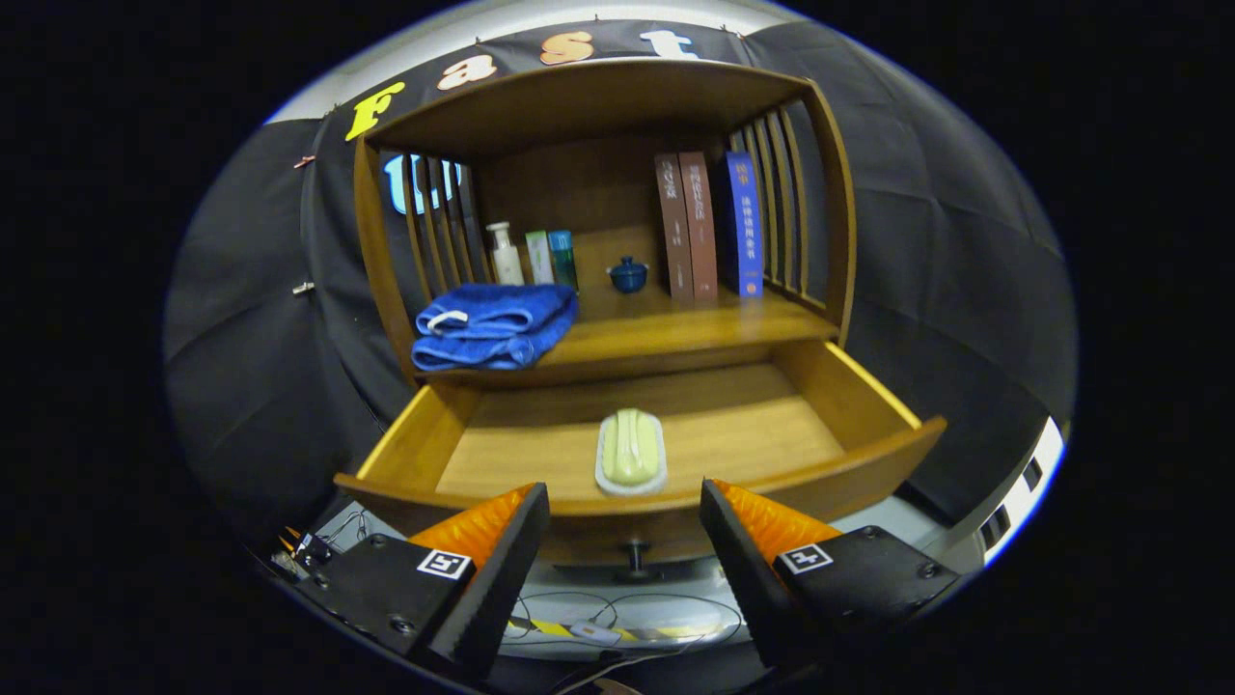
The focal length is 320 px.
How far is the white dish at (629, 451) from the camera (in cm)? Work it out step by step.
Actual size ≈ 7.6 cm
Opposite edges: (595, 452), (666, 452)
Size in the image = 666 - 595 = 71 px
Depth = focal length × actual size / size in the image = 320 × 7.6 / 71 = 34.3 cm
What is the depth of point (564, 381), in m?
0.480
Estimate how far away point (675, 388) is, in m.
0.446
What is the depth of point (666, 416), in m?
0.395
